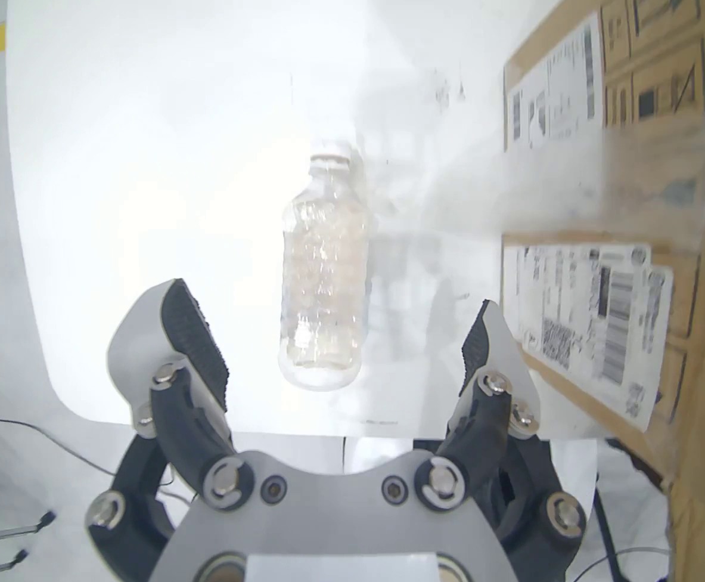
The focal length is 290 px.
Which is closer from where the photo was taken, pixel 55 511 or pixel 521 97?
pixel 521 97

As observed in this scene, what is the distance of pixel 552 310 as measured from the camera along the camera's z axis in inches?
7.44

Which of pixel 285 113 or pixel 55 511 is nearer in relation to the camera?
pixel 285 113

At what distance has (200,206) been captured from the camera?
0.241 meters

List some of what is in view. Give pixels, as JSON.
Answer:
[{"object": "clear plastic bottle", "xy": [324, 271]}]

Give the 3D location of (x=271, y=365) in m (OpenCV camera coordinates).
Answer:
(-0.078, 0.072, 0.272)

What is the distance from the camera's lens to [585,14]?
0.125 metres

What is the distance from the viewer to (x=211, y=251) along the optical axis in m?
0.249

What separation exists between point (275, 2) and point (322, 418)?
0.368m

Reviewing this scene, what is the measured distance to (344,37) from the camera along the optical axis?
21.5 centimetres

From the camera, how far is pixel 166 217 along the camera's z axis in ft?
0.796

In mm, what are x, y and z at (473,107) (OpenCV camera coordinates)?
(97, -148, 226)

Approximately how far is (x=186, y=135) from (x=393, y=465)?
282 millimetres

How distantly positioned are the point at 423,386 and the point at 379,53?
0.948ft

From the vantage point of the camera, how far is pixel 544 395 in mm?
280

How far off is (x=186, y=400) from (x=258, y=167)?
8.41 inches

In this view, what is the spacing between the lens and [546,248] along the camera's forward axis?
0.626ft

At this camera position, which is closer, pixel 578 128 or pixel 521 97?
pixel 578 128
